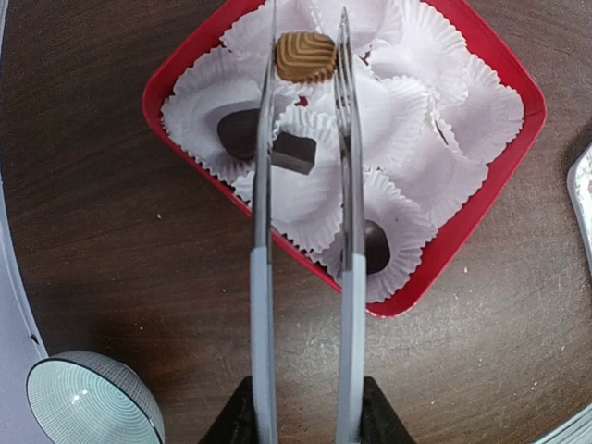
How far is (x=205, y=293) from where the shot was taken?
0.206 metres

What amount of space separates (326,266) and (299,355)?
0.258 feet

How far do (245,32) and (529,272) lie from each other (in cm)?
29.5

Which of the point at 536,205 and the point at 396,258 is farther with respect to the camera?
the point at 536,205

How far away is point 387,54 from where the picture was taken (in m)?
0.175

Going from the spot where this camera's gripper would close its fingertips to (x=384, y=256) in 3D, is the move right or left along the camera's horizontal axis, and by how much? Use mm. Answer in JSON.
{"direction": "right", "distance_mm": 50}

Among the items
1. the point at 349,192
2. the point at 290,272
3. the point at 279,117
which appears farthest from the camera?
the point at 290,272

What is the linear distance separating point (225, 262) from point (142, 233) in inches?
2.45

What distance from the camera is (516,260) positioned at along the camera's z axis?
0.228 meters

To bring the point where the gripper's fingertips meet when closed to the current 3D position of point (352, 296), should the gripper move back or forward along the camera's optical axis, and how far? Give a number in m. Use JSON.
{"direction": "back", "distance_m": 0.018}

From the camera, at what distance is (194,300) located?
8.10 inches

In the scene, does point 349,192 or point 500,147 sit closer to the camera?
point 349,192

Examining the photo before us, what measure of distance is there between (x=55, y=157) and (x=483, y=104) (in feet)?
1.046

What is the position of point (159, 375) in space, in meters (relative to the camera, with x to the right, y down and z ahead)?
(-0.114, 0.113, 0.211)

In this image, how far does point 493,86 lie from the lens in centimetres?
17.5

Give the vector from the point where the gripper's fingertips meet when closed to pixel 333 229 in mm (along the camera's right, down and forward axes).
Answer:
(16, -54, 90)

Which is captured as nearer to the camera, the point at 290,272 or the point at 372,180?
the point at 372,180

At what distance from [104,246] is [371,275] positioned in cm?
18.8

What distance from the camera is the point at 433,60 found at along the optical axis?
0.181 meters

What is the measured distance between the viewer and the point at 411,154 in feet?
0.601

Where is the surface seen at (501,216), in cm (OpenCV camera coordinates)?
(16.2, -1.2, 22.1)

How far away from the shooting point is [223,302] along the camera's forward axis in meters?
0.208

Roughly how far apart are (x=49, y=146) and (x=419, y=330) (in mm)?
325

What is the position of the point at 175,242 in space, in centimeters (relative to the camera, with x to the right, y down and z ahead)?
(-8.7, 0.8, 19.9)

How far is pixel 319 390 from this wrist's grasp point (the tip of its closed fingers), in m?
0.150

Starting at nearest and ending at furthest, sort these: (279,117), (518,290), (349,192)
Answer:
(349,192)
(279,117)
(518,290)

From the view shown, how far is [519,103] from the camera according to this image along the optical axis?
6.73 inches
